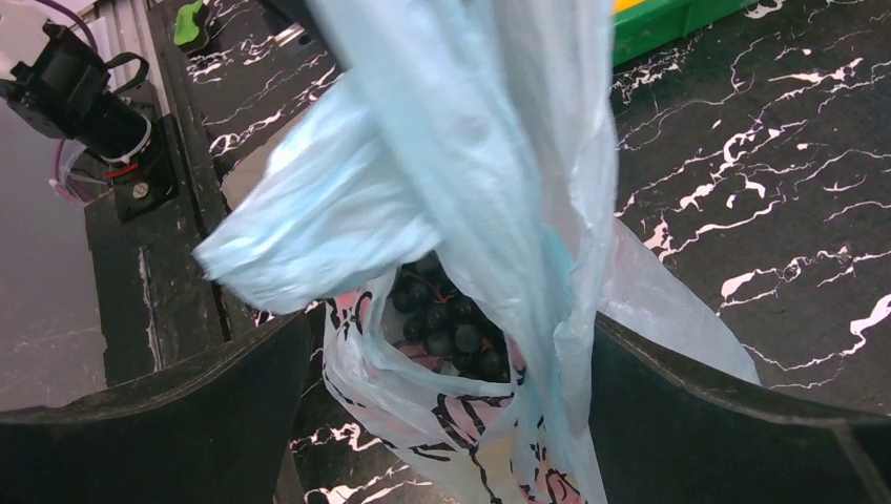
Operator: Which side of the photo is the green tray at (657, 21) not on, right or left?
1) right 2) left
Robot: 2)
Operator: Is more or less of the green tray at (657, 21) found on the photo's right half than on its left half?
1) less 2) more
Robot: 2)
